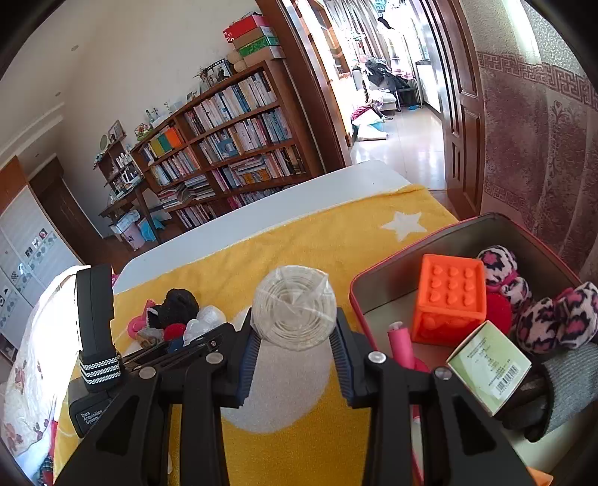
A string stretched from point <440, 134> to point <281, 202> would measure 286 cm.
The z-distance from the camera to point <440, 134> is 214 cm.
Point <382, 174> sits 41 cm from the camera.
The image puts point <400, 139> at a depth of 232 cm.
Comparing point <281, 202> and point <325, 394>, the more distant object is point <281, 202>.
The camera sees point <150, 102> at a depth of 139 cm.
